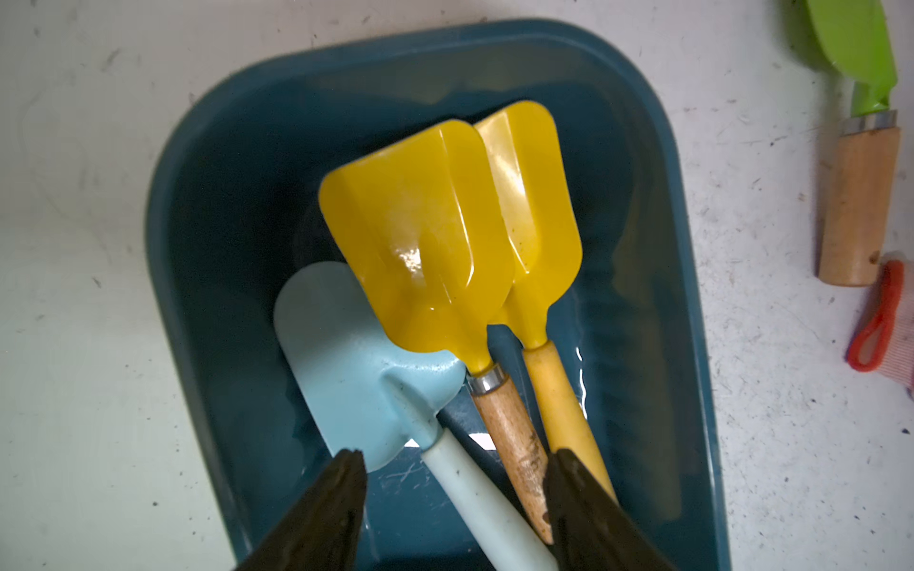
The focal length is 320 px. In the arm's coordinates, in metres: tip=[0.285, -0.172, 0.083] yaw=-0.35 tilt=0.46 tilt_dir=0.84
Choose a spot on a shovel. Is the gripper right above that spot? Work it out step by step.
Shovel: pixel (376, 391)
Spot straight below the gripper: (433, 389)
Gap right in the picture: about -0.027 m
Gap up in the picture: about 0.001 m
Picture right, in the arm's axes = (cos(yaw), sin(yaw)) = (cos(-0.35), sin(-0.35)) = (0.939, -0.343)
Picture up, in the arm's axes = (-sin(yaw), cos(yaw)) = (0.343, 0.939)
Move = gap right * picture right + gap up * picture up = -0.027 * (0.939, -0.343) + 0.001 * (0.343, 0.939) = (-0.025, 0.010) m
Target = tip + move = (0.285, -0.172) + (-0.025, 0.010) = (0.260, -0.162) m
Distance to move = sqrt((-0.025)^2 + 0.010^2) = 0.027 m
Lined up (within 0.02 m)? 0.027 >= 0.02, so no
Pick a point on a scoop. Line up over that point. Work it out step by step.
Scoop: pixel (407, 203)
Spot straight below the gripper: (433, 389)
Gap right in the picture: about -0.013 m
Gap up in the picture: about 0.078 m
Picture right, in the arm's axes = (cos(yaw), sin(yaw)) = (cos(-0.35), sin(-0.35)) = (0.939, -0.343)
Picture up, in the arm's axes = (-sin(yaw), cos(yaw)) = (0.343, 0.939)
Move = gap right * picture right + gap up * picture up = -0.013 * (0.939, -0.343) + 0.078 * (0.343, 0.939) = (0.015, 0.078) m
Target = tip + move = (0.285, -0.172) + (0.015, 0.078) = (0.300, -0.094) m
Distance to move = sqrt(0.015^2 + 0.078^2) = 0.079 m
Lined up already (within 0.02 m)? 0.079 >= 0.02, so no
